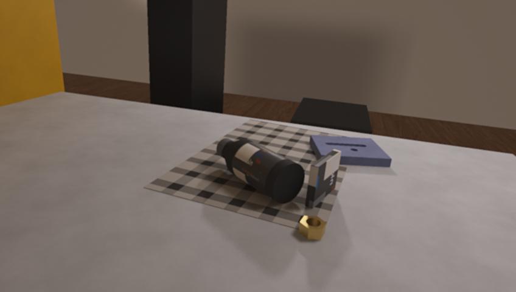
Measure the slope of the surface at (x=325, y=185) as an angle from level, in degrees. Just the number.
90
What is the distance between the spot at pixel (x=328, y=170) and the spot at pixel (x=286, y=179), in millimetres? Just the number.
58
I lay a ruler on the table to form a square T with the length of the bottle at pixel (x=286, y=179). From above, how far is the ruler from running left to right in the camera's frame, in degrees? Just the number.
41
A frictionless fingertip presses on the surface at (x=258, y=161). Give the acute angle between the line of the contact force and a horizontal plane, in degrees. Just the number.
45
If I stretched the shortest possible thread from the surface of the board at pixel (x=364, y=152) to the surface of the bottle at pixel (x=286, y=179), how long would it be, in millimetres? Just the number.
111
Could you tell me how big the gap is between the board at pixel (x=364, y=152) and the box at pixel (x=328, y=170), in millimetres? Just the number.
81
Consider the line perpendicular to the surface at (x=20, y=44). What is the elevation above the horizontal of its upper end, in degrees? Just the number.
0
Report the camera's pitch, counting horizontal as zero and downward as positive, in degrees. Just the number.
20
